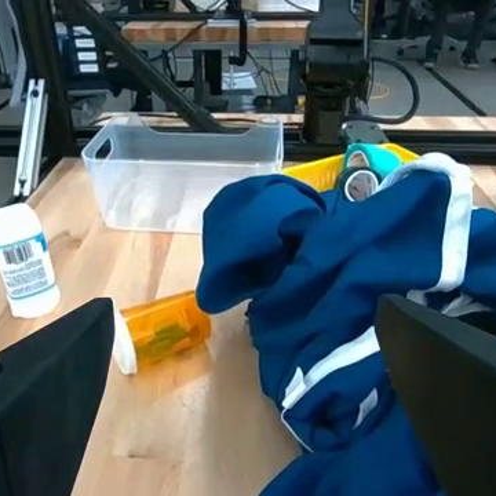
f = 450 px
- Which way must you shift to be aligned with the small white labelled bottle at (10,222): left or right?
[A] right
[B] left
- B
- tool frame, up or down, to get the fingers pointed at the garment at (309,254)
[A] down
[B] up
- A
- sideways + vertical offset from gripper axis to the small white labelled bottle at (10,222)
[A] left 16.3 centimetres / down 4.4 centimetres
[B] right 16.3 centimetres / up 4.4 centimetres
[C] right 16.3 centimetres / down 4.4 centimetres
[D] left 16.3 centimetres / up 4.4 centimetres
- A
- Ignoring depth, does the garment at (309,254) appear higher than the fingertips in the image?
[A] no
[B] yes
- B
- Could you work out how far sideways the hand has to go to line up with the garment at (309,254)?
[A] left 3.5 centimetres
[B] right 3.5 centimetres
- B
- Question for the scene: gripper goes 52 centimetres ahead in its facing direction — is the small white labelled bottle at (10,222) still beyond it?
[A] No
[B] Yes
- A
